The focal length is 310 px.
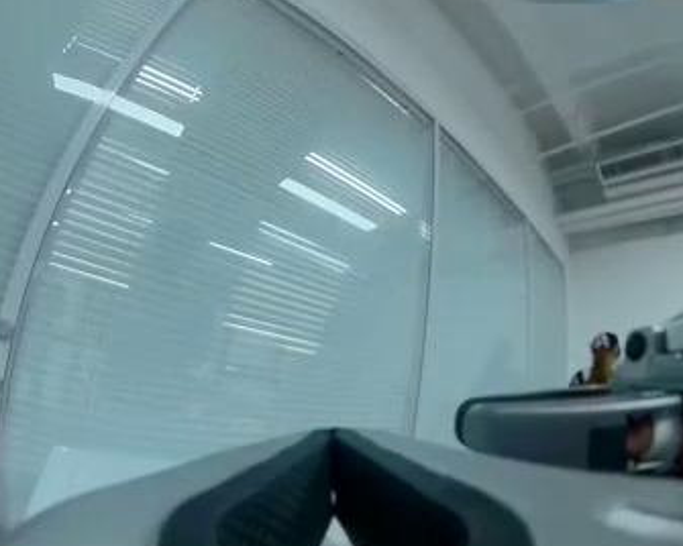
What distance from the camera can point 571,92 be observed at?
6.955ft

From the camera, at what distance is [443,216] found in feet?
4.490

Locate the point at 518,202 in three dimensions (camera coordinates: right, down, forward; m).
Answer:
(1.309, -0.519, 2.101)

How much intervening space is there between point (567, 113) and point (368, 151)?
250.4cm

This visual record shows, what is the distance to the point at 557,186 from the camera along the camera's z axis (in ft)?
10.288

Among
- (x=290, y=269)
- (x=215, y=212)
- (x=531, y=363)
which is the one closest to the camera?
(x=215, y=212)

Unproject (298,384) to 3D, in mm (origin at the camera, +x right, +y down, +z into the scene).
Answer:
(-111, 295, 777)

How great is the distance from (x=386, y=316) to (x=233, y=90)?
848 mm

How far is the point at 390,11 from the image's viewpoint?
4.646 feet

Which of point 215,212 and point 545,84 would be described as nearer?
point 215,212

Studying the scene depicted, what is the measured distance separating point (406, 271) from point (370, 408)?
50.4 cm

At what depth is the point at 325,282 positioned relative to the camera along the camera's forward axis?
34.72 inches

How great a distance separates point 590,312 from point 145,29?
3908 millimetres

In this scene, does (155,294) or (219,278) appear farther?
(219,278)

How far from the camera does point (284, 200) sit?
82.7 cm

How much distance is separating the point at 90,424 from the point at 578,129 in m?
3.749

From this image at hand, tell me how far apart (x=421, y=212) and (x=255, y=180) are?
730mm

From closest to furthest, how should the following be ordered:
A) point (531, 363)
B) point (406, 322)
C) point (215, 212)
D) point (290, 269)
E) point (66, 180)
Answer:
point (66, 180)
point (215, 212)
point (290, 269)
point (406, 322)
point (531, 363)

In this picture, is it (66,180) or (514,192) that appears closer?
(66,180)

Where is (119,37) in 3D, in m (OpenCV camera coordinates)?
(-0.552, -0.610, 0.558)

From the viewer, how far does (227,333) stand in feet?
2.207

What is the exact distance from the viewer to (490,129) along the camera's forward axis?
6.477ft

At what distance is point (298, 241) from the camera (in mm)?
842
